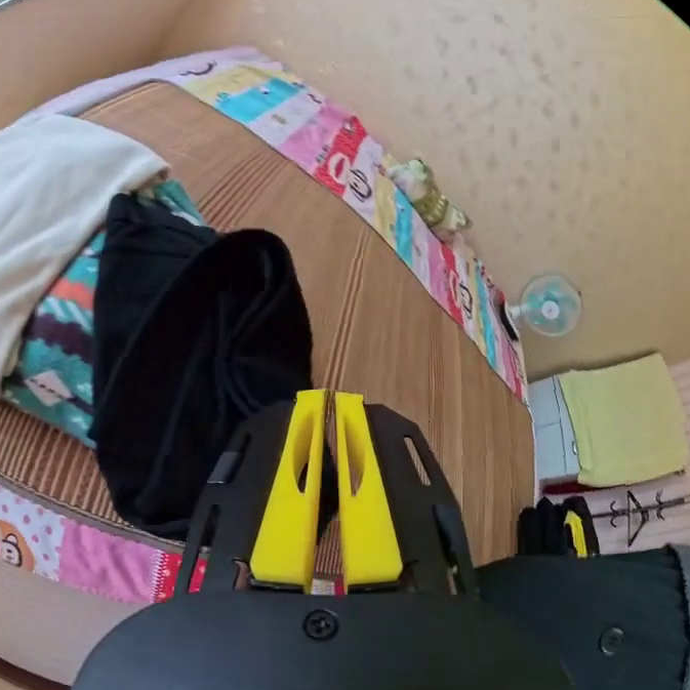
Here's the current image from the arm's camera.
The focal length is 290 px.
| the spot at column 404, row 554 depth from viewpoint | 5.7 centimeters |
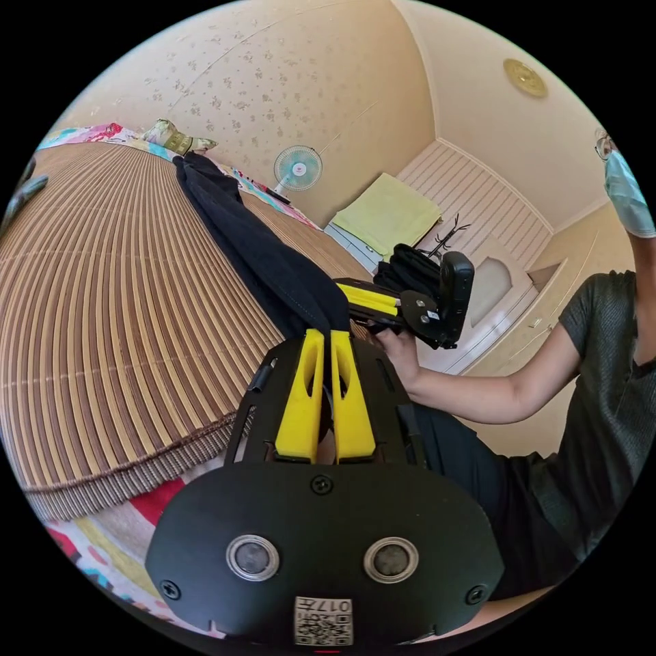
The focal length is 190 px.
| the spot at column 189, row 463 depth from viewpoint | 6.6 centimeters |
